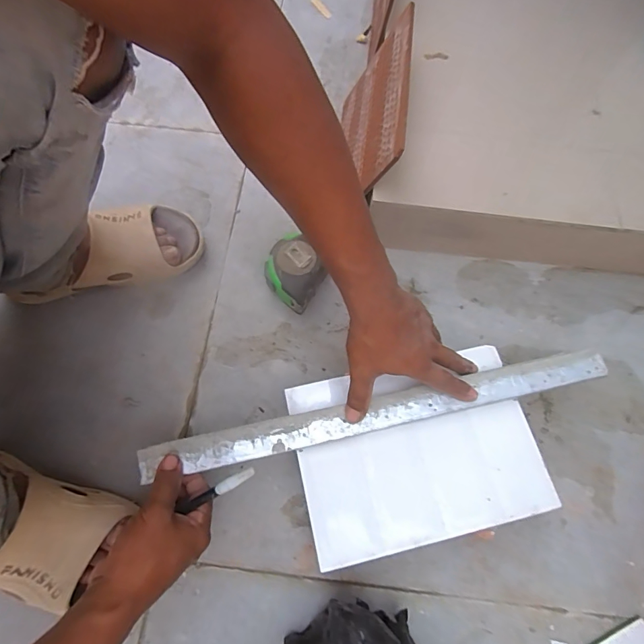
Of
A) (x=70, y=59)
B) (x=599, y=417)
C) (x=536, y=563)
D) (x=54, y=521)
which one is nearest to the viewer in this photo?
(x=70, y=59)

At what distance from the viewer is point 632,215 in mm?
493

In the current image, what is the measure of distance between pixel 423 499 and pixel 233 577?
219 millimetres

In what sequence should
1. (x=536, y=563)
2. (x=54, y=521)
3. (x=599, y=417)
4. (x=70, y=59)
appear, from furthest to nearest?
1. (x=599, y=417)
2. (x=536, y=563)
3. (x=54, y=521)
4. (x=70, y=59)

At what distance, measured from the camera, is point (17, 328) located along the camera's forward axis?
21.38 inches

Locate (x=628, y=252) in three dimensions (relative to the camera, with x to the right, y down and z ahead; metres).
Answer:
(0.394, -0.089, 0.530)

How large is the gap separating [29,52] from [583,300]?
0.62m

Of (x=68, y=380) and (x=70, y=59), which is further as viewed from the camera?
(x=68, y=380)

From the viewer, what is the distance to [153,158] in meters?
0.64

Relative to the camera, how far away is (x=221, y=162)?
0.64 m

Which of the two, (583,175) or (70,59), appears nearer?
(70,59)

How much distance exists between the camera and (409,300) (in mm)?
387

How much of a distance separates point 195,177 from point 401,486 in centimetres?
51.6

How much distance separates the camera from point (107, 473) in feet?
1.56

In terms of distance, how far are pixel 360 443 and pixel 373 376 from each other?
3.44 inches

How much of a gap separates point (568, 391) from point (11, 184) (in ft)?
1.97

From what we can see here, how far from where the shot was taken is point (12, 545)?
38.4 cm

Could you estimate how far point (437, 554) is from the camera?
1.476 feet

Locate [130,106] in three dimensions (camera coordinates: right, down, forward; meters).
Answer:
(-0.310, -0.348, 0.667)

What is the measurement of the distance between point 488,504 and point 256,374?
296 mm

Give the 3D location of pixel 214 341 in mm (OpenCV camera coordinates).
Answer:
(-140, 25, 536)

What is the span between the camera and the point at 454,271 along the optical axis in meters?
0.57
